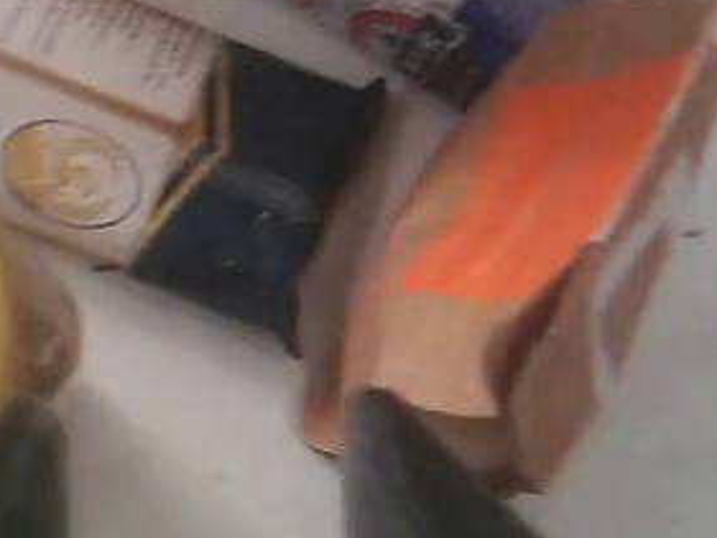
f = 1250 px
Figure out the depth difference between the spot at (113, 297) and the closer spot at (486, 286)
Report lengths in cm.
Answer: 12.9
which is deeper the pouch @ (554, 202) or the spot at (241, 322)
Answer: spot at (241, 322)
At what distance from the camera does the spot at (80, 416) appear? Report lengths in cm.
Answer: 38.1
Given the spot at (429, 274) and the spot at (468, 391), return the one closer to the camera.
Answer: spot at (468, 391)
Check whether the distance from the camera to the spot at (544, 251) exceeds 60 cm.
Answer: No
